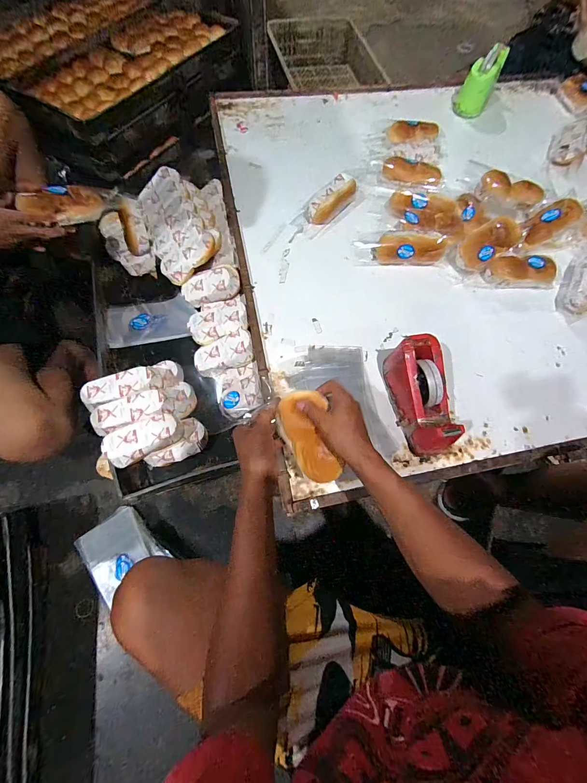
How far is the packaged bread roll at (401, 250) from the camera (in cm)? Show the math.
Edge pixels: (352, 247), (450, 247)
Actual size: about 22.5 cm
Size in pixels = 450 - 352 = 98 px
Focal length: about 320 px
Distance from the camera = focal length * actual size / size in pixels = 320 * 22.5 / 98 = 73.5 cm
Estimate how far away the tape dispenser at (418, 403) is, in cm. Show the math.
Edge pixels: (406, 337), (440, 454)
Actual size: about 22.2 cm
Size in pixels = sqrt((440 - 406)^2 + (454 - 337)^2) = 122 px
Distance from the camera = focal length * actual size / size in pixels = 320 * 22.2 / 122 = 58.2 cm
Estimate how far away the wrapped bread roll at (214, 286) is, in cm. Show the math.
Edge pixels: (181, 295), (240, 278)
Actual size: about 14.6 cm
Size in pixels = sqrt((240 - 181)^2 + (295 - 278)^2) = 61 px
Distance from the camera = focal length * actual size / size in pixels = 320 * 14.6 / 61 = 76.6 cm
